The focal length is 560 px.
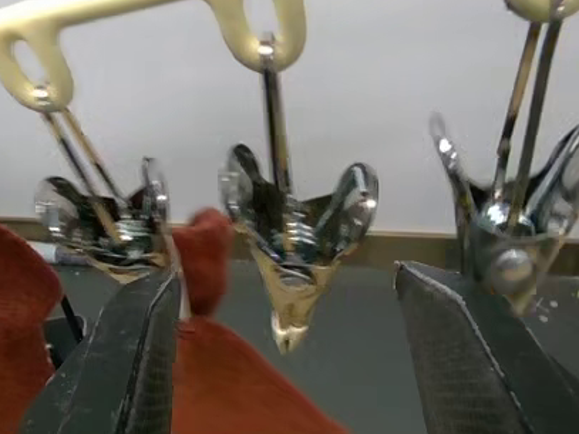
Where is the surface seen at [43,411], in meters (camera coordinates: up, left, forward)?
(-0.023, 0.029, 0.064)

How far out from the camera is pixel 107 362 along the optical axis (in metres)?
0.07

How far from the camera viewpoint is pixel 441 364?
0.285ft

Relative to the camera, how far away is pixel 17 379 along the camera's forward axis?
173 mm

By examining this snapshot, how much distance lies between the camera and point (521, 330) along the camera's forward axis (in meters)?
0.08

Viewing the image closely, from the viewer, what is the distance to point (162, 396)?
3.11 inches

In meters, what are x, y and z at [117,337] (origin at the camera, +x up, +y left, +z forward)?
(-0.016, 0.024, 0.074)

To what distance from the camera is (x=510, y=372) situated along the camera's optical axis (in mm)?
70

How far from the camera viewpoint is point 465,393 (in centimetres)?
7.8

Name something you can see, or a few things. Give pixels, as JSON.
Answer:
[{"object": "small metal clip", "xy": [295, 228]}]

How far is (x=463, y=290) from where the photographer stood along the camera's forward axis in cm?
8.6
